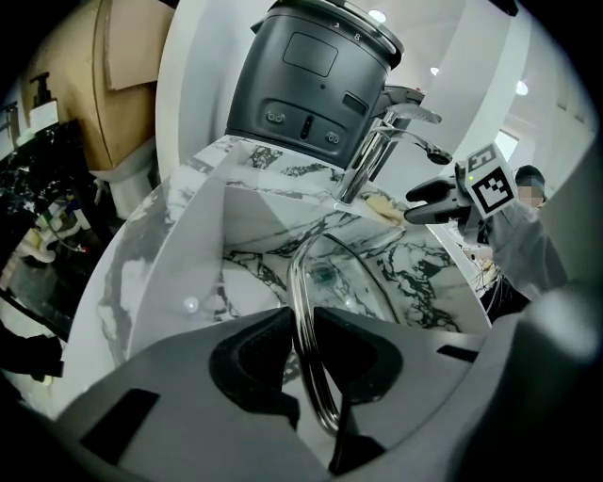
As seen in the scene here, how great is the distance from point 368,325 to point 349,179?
0.223 m

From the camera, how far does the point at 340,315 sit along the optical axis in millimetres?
85

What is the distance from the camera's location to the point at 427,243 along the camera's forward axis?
25.9 cm

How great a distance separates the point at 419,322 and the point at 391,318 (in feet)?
0.239

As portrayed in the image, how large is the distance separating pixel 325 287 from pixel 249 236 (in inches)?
6.53

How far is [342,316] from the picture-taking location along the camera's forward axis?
8.4 centimetres

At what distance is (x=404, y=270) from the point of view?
30.5cm

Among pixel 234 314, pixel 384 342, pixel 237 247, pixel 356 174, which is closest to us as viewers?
pixel 384 342

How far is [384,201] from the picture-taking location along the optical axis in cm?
32.7

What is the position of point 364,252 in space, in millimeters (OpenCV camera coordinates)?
(161, 33, 340)

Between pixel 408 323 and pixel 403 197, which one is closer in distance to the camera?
pixel 408 323

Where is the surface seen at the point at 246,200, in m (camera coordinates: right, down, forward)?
(-0.074, -0.054, 0.183)

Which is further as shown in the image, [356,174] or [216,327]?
[356,174]

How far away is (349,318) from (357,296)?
23.1cm

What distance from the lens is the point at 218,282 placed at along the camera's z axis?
20.1 centimetres

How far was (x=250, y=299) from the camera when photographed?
8.06 inches

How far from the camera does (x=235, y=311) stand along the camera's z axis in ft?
0.604
